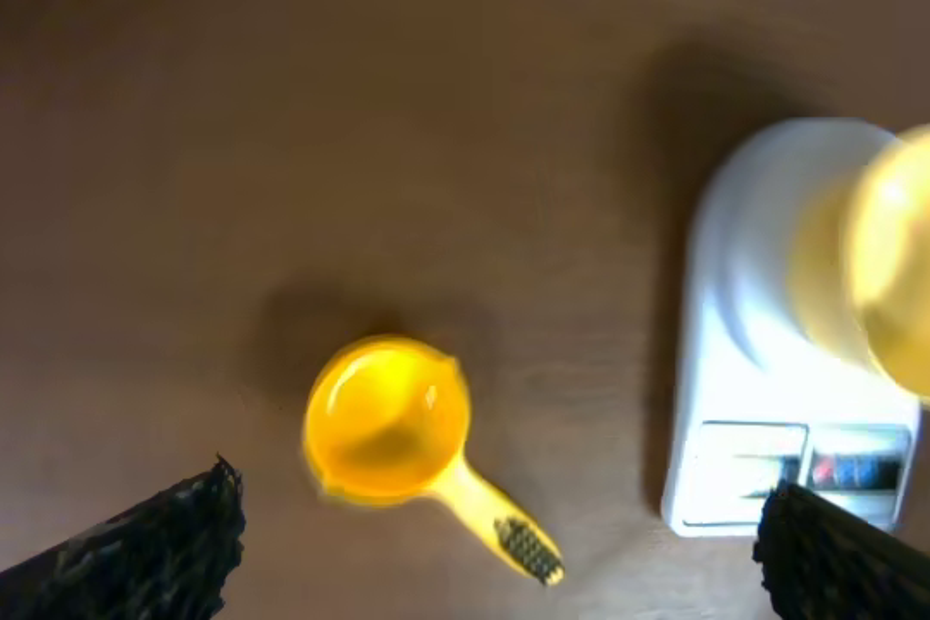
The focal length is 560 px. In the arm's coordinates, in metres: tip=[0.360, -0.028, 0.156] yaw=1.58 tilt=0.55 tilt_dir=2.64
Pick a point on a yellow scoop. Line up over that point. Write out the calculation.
Yellow scoop: pixel (390, 407)
Where the gripper would land: (405, 392)
Gap right in the picture ≈ -0.006 m
Gap up in the picture ≈ -0.007 m
Picture right, in the arm's axes = (cos(yaw), sin(yaw)) = (cos(1.58), sin(1.58)) = (-0.009, 1.000)
Picture up, in the arm's axes = (-sin(yaw), cos(yaw)) = (-1.000, -0.009)
Move = gap right × picture right + gap up × picture up = -0.006 × (-0.009, 1.000) + (-0.007) × (-1.000, -0.009) = (0.007, -0.006) m
Goal = tip + move = (0.360, -0.028) + (0.007, -0.006) = (0.367, -0.034) m
Distance to move = √(0.007² + (-0.006)²) = 0.009 m
Lined up already (within 0.02 m)? 0.009 < 0.02, so yes
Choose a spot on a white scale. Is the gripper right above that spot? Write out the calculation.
White scale: pixel (787, 414)
Where the gripper would land: (405, 392)
Gap right in the picture ≈ 0.197 m
Gap up in the picture ≈ -0.016 m
Picture right, in the arm's axes = (cos(yaw), sin(yaw)) = (cos(1.58), sin(1.58)) = (-0.009, 1.000)
Picture up, in the arm's axes = (-sin(yaw), cos(yaw)) = (-1.000, -0.009)
Move = gap right × picture right + gap up × picture up = 0.197 × (-0.009, 1.000) + (-0.016) × (-1.000, -0.009) = (0.014, 0.197) m
Goal = tip + move = (0.360, -0.028) + (0.014, 0.197) = (0.374, 0.169) m
Distance to move = √(0.014² + 0.197²) = 0.197 m
Lined up (within 0.02 m)? 0.197 ≥ 0.02, so no
